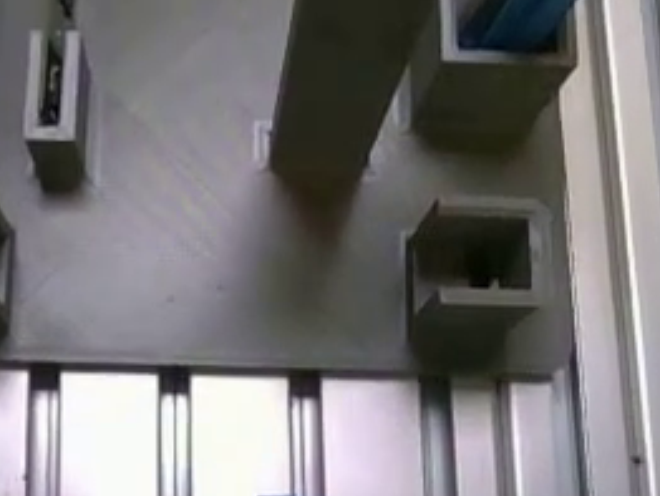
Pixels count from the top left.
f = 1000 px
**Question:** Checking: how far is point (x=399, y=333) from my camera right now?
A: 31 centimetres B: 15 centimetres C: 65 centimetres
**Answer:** A

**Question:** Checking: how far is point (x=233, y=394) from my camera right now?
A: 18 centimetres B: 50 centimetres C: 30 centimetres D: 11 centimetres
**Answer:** C

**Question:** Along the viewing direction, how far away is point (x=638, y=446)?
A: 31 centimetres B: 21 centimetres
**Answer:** A

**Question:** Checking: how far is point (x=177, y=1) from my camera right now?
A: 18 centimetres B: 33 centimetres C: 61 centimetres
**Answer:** B

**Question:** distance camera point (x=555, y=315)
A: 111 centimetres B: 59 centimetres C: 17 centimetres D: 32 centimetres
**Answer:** D

